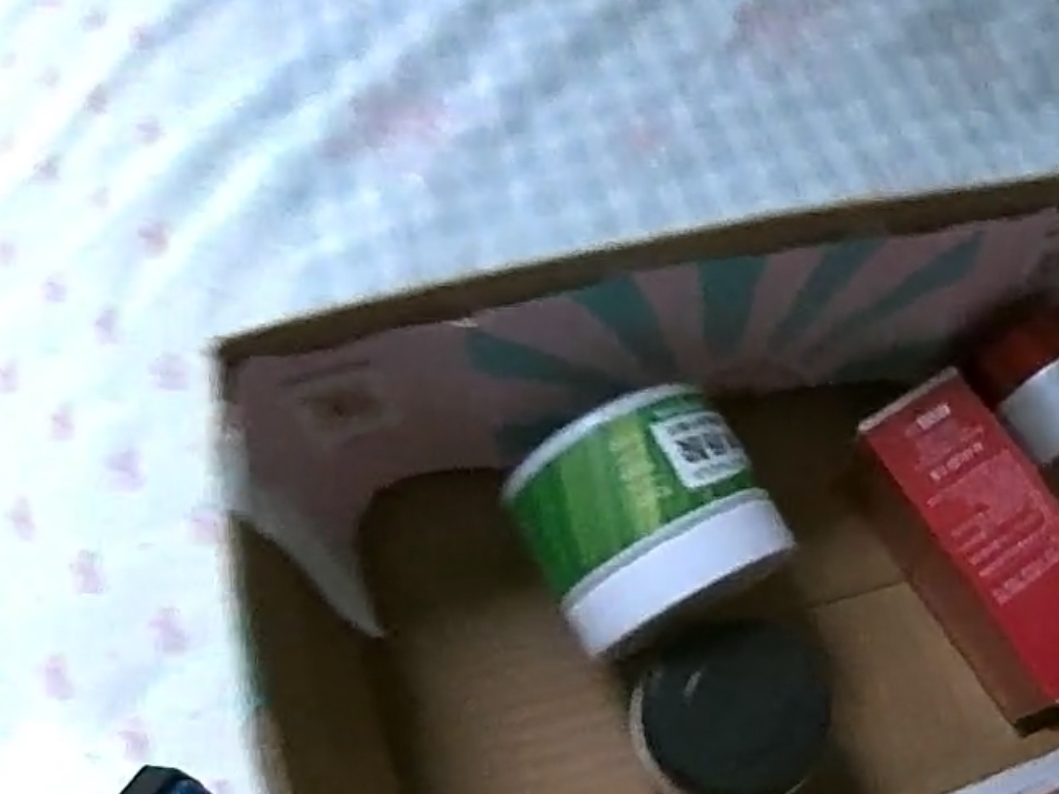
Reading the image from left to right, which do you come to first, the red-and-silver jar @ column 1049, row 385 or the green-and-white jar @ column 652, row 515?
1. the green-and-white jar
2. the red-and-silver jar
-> 1.
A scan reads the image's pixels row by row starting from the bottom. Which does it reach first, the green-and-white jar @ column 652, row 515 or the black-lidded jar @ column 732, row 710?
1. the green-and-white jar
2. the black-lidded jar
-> 2.
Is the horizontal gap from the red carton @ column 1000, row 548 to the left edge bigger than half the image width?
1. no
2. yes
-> 2.
